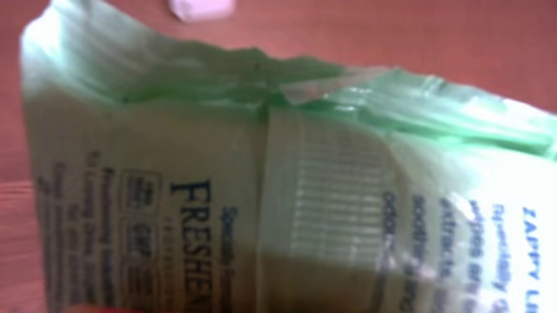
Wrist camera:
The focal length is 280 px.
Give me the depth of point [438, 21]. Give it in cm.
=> 57.5
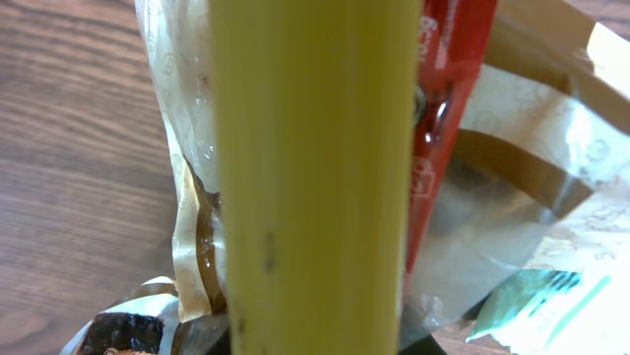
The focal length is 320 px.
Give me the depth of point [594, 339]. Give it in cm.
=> 14.4
